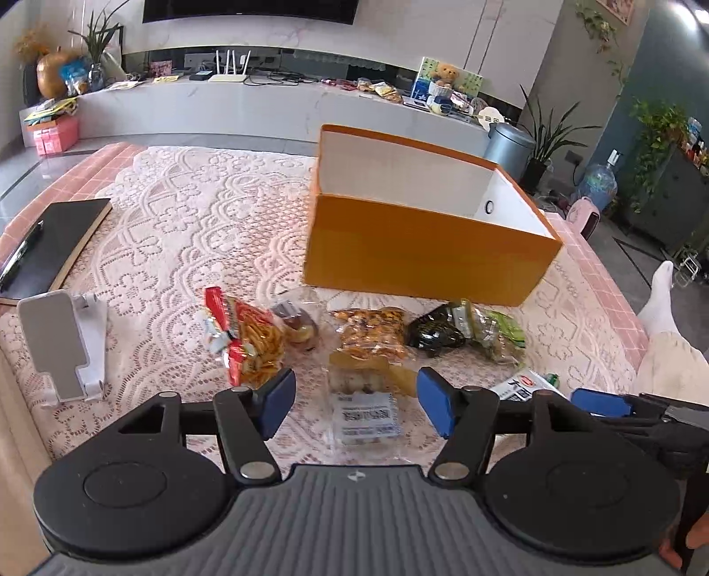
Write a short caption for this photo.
Packaged snacks lie in front of an open orange box on a lace-covered table.
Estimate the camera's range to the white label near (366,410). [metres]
~0.254m
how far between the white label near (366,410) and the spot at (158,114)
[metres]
~1.874m
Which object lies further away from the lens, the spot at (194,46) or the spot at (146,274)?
the spot at (194,46)
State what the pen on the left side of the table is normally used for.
A pen is normally used for writing or drawing.
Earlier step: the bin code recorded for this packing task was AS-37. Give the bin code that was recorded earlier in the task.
The recorded bin code was AS-37.
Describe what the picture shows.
A black gripper with blue tips faces a row of packaged food items and an open orange box with a white interior on a lace tablecloth, with a dark notebook and a phone stand to the left and a living room with potted plants behind.
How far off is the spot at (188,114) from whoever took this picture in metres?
~1.392m
